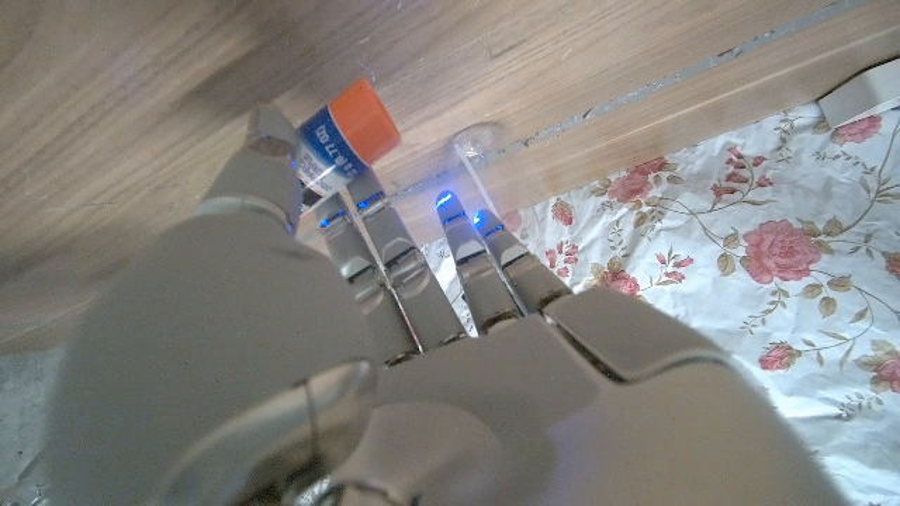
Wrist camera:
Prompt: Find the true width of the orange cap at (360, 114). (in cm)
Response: 1.8 centimetres

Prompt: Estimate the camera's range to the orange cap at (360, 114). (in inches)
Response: 4.7 inches

